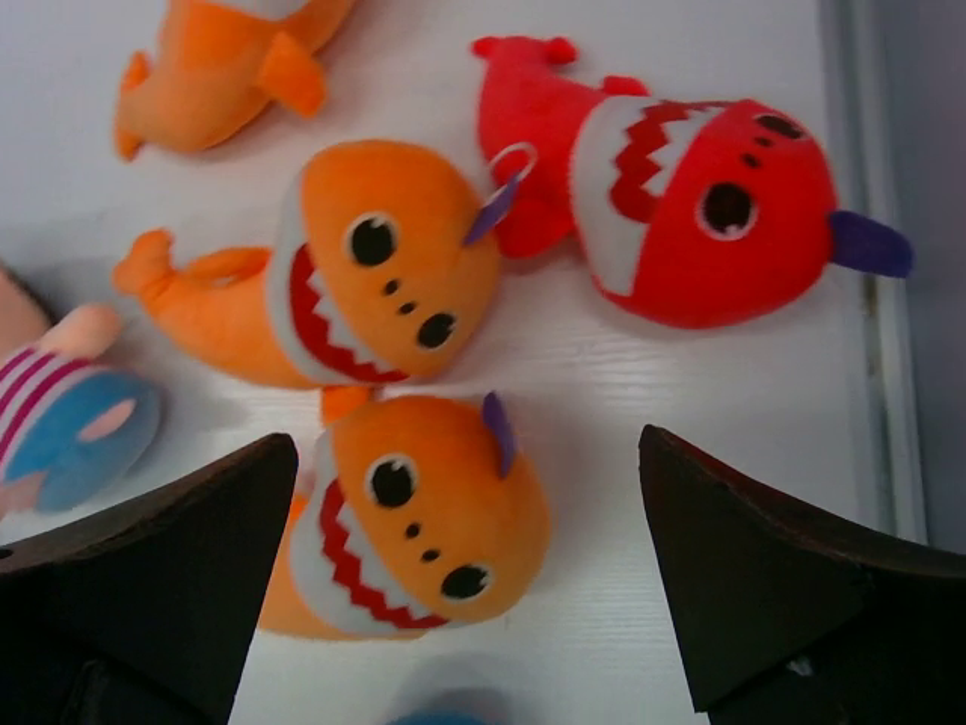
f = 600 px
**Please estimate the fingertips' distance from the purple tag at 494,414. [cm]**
12.0

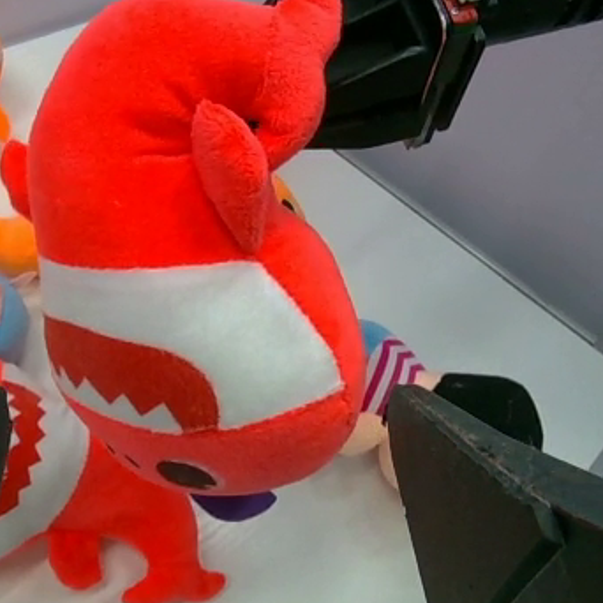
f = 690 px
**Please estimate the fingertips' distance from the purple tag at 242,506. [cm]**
12.2

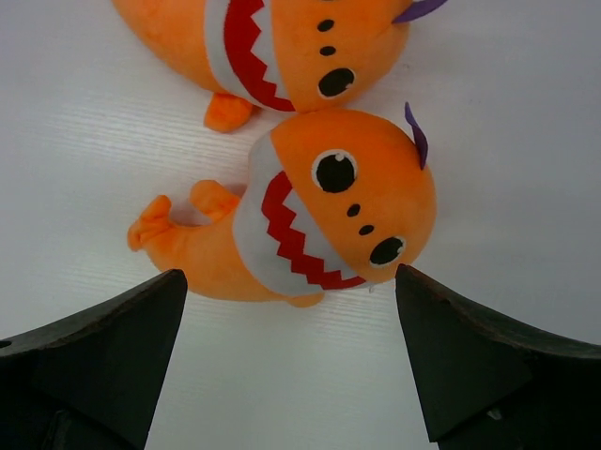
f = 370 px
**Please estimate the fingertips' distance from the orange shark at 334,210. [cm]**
6.0

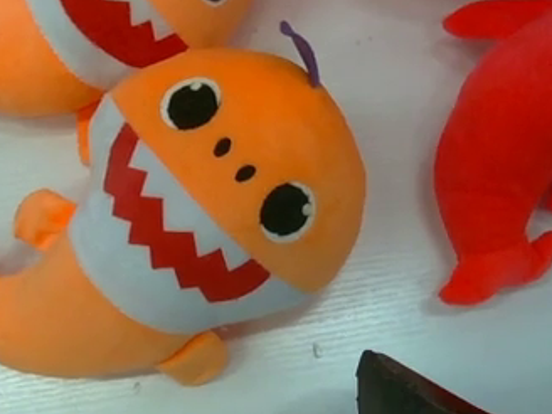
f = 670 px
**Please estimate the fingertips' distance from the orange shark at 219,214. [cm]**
11.3

